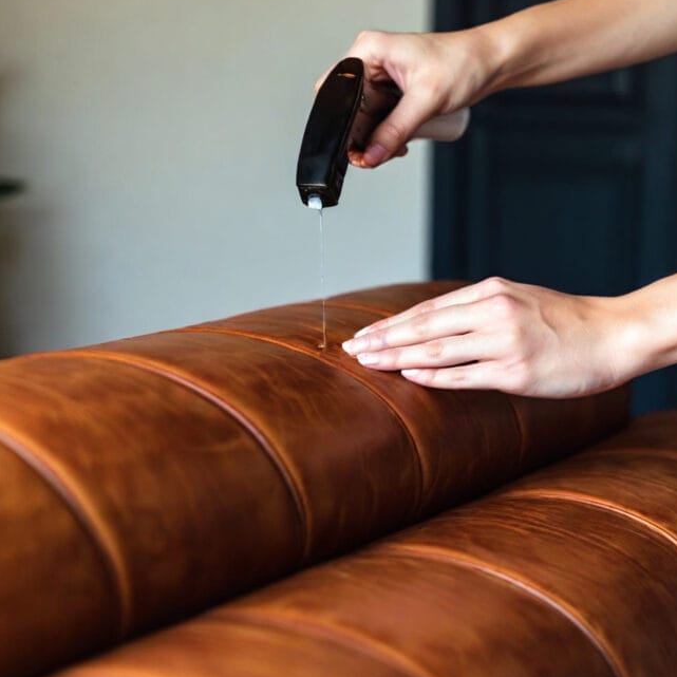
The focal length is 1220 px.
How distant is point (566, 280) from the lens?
389cm

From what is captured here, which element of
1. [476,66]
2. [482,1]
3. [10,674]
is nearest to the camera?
[10,674]

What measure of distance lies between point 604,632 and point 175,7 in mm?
3252

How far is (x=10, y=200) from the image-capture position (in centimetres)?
378

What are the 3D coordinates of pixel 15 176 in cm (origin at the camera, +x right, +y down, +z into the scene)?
(-99, -49, 376)

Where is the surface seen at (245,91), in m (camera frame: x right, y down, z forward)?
(-0.29, -0.77, 3.82)

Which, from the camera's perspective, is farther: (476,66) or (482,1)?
(482,1)

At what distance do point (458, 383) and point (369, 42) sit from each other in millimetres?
493

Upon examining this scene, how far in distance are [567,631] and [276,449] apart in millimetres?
241

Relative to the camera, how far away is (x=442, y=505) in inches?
41.6

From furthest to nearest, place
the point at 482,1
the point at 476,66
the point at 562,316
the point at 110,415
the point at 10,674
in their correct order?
the point at 482,1 → the point at 476,66 → the point at 562,316 → the point at 110,415 → the point at 10,674

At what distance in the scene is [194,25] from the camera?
3.77 metres

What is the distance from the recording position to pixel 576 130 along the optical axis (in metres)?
3.77

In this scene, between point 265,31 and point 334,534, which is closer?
point 334,534

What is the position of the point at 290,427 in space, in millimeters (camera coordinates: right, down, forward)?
(-35, 66, 906)

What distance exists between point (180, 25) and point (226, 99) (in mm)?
261

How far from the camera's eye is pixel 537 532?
0.92 meters

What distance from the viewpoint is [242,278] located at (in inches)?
153

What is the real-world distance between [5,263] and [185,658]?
334 centimetres

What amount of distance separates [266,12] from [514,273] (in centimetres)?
113

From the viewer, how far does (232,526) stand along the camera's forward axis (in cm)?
82

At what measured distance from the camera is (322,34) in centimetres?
380

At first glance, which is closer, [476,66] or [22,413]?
[22,413]
